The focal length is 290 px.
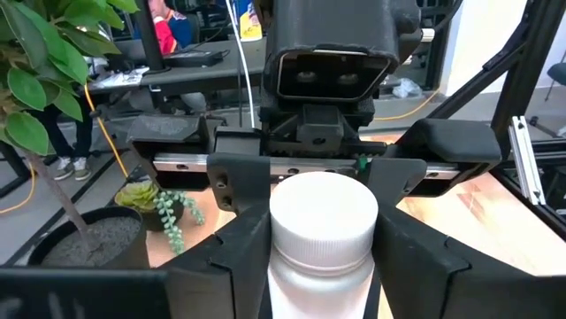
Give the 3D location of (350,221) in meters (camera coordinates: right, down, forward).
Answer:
(0.020, 0.018, 0.089)

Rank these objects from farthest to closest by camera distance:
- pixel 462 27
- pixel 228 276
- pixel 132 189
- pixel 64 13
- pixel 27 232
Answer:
pixel 462 27 → pixel 27 232 → pixel 132 189 → pixel 64 13 → pixel 228 276

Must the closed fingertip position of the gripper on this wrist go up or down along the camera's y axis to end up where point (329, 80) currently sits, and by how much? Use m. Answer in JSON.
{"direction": "up", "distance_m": 0.055}

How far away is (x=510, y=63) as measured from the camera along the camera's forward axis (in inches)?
17.56

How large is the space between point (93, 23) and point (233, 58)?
682 millimetres

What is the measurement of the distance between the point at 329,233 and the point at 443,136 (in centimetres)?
9.1

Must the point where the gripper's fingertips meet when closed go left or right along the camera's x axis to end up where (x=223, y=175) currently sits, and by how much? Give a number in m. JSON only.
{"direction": "left", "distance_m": 0.040}

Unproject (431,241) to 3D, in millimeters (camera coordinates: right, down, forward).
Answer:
(36, 20, 71)

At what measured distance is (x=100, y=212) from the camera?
0.381m

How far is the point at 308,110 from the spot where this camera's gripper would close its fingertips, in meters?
0.058

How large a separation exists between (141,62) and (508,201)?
1.926 metres

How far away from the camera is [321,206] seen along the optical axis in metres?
0.095

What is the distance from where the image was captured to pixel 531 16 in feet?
1.362

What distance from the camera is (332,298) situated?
9.4 cm

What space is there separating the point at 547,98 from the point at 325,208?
3.762 metres

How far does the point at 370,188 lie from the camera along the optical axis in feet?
0.447

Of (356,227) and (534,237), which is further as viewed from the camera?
(534,237)

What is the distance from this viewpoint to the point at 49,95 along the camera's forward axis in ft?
0.643

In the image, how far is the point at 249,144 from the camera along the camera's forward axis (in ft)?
0.455

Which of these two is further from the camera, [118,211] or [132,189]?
[132,189]

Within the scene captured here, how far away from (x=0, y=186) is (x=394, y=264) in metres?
3.014

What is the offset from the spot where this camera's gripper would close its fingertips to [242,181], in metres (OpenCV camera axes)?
(-0.030, -0.010, 0.024)

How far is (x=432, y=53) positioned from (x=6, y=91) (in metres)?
3.665

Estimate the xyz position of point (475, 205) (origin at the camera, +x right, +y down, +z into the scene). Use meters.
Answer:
(0.312, 0.070, 0.467)

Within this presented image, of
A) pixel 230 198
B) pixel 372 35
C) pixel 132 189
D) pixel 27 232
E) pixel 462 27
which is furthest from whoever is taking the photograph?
pixel 462 27

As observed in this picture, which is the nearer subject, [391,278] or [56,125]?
[391,278]

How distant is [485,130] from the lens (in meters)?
0.144
